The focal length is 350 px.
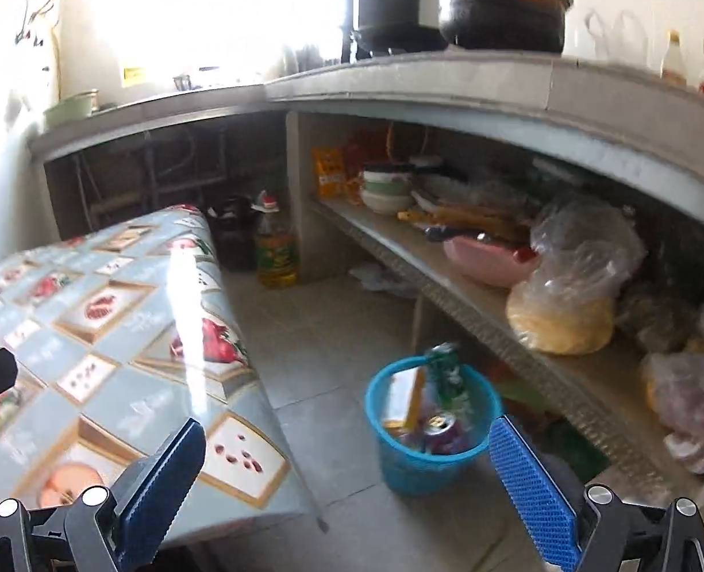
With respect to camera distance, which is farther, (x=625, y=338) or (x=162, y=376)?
(x=625, y=338)

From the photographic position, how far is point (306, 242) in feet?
4.216

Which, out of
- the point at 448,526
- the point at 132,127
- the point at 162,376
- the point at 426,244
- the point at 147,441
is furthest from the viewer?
the point at 132,127

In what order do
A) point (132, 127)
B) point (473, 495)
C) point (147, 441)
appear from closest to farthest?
point (147, 441), point (473, 495), point (132, 127)

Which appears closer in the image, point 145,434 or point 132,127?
point 145,434

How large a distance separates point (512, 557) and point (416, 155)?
1287mm

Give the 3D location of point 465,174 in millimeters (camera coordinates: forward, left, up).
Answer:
(1145, -392, 394)

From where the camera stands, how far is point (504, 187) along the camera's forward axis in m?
0.788

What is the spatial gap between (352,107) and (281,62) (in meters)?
1.127

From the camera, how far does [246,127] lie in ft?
4.685

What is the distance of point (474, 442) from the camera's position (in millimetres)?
551

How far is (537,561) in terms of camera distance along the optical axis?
1.519 ft

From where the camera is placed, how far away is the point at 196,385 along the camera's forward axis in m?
0.270

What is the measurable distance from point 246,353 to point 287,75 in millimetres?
1632

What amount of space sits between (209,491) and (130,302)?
30.6cm

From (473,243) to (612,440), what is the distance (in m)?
0.402

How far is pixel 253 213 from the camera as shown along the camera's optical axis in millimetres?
1302

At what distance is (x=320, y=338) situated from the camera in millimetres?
1076

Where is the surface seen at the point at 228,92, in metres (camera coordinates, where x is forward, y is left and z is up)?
(1.103, 0.444, 0.720)

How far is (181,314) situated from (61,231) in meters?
1.213

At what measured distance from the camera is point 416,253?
0.776 meters

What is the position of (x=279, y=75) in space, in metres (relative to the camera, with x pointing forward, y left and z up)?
(1.520, 0.357, 1.068)

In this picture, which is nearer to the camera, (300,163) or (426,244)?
(426,244)
